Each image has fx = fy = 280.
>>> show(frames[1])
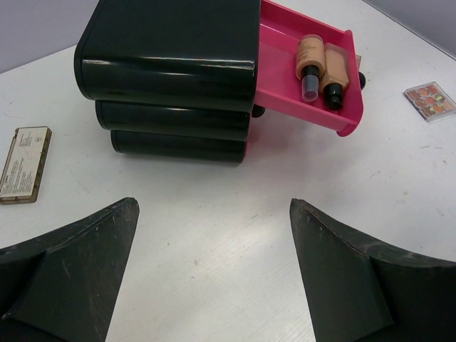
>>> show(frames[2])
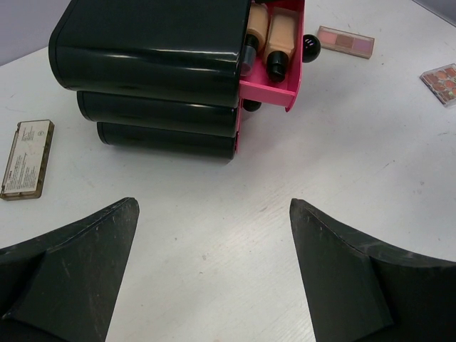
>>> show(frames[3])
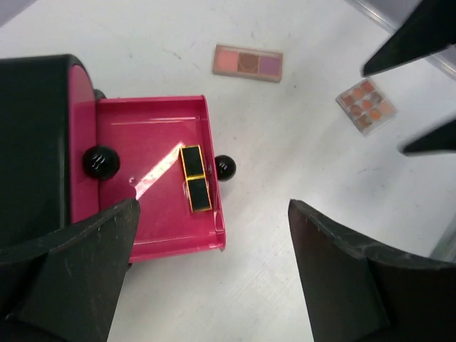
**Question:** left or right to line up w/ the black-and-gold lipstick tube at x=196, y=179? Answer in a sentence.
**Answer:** The answer is left.

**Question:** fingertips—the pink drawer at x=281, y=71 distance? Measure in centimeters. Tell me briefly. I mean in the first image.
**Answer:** 28.0 centimeters away.

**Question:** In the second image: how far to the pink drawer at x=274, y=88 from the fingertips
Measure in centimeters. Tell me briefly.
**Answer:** Looks like 17.4 centimeters.

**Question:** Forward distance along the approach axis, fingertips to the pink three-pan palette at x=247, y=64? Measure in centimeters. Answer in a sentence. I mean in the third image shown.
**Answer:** The pink three-pan palette at x=247, y=64 is 31.7 centimeters ahead.

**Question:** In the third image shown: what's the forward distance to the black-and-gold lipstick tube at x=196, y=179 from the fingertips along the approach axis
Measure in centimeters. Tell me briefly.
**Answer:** Around 10.5 centimeters to go.

